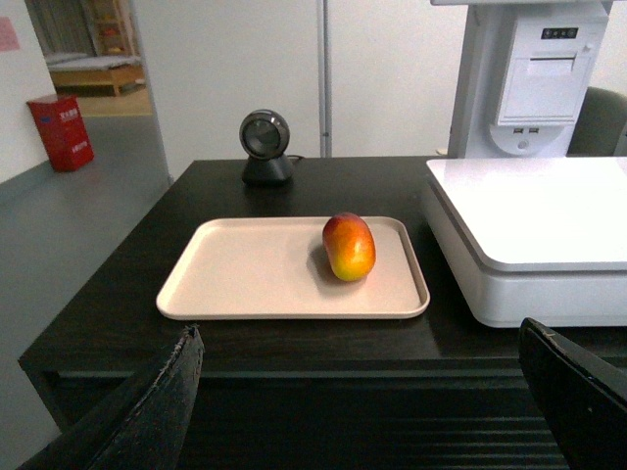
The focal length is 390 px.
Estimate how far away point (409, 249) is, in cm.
51.8
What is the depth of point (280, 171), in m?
0.75
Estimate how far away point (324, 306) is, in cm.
43.8
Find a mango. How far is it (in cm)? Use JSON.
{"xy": [350, 246], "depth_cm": 45.4}
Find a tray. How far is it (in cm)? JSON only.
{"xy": [246, 274], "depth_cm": 49.4}
